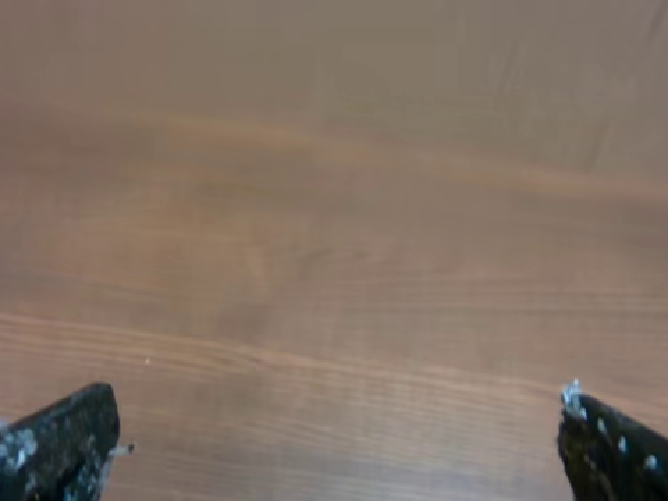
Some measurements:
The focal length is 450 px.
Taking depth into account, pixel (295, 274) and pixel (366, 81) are 31.4 centimeters apart.
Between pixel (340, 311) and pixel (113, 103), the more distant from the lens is pixel (113, 103).
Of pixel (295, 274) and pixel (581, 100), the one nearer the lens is pixel (295, 274).
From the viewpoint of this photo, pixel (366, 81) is 56.8 centimeters away.
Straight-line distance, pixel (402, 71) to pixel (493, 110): 12.7 centimeters.
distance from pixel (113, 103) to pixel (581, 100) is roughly 61.1 centimeters
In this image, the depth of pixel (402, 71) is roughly 55.7 centimeters.
